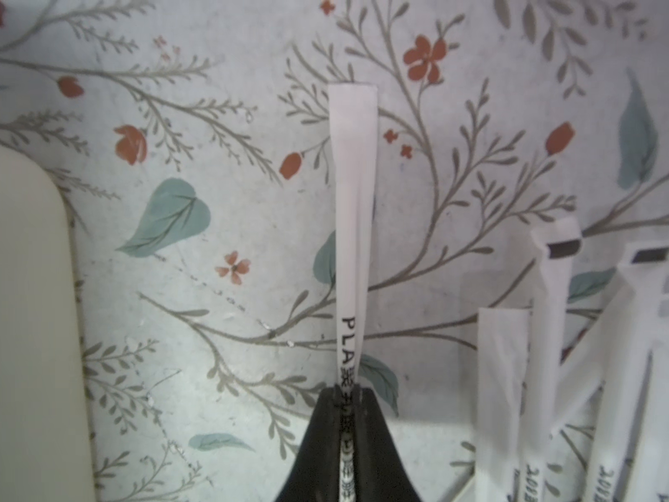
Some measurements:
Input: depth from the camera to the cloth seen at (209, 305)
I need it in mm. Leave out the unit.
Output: 102
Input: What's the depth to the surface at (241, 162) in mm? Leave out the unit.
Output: 93
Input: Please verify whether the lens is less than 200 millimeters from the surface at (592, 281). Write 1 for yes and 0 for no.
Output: 1
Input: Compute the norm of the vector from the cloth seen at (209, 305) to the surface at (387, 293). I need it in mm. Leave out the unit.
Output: 63
